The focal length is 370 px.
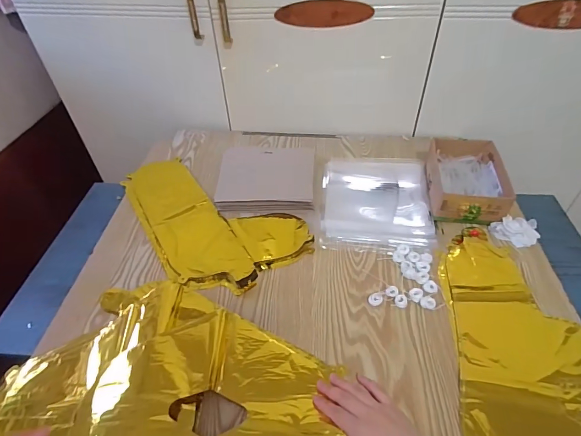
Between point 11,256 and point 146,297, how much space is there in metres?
0.852

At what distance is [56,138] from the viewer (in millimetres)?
1213

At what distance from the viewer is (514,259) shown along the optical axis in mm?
648

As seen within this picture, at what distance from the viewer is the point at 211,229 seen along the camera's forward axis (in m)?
0.699

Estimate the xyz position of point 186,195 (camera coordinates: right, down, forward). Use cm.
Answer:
(-22.1, -4.8, 77.8)

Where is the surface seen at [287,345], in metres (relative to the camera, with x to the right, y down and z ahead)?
(-0.004, 0.185, 0.530)

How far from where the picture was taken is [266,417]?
1.515ft

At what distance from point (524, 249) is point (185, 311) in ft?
1.951

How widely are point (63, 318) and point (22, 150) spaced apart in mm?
759

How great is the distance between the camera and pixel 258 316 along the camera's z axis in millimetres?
572

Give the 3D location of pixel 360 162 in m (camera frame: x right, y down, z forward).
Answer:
(0.164, -0.129, 0.855)

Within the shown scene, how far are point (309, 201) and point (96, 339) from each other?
1.435 feet

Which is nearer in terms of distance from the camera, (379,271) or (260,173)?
(379,271)

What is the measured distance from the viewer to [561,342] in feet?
1.728

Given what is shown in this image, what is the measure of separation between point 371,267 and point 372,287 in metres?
0.043

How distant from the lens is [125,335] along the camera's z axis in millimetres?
529

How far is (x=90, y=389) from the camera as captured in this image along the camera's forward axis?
0.484 meters

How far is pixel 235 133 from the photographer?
93.5 centimetres

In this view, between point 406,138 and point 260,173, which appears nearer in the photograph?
point 260,173

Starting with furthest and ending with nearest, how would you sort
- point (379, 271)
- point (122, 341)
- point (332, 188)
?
1. point (332, 188)
2. point (379, 271)
3. point (122, 341)

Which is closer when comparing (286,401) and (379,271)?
(286,401)

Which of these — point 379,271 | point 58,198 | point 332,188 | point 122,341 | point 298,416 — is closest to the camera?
point 298,416

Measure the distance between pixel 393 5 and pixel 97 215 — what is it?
2.484ft
